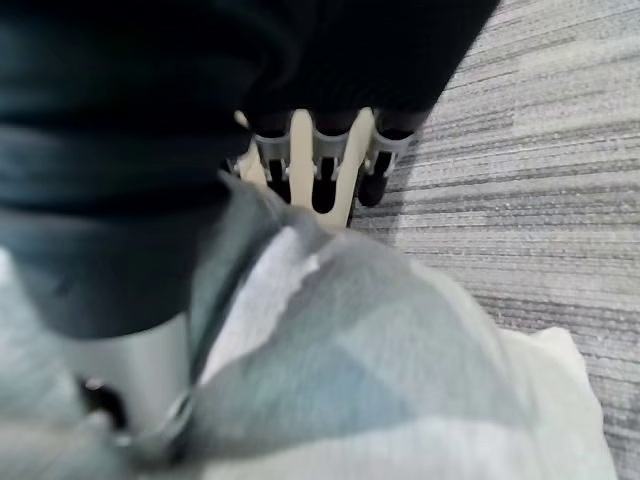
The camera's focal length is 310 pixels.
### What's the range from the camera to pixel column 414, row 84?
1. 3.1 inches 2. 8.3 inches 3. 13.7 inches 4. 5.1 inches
1. 3.1 inches

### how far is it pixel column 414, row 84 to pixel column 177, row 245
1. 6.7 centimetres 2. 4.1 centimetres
1. 6.7 centimetres

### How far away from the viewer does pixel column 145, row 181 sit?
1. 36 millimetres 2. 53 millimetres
2. 53 millimetres

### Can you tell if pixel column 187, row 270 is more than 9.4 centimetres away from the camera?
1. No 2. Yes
1. No

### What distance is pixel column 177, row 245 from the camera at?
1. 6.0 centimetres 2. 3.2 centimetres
1. 6.0 centimetres

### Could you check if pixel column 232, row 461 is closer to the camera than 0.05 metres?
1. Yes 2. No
2. No

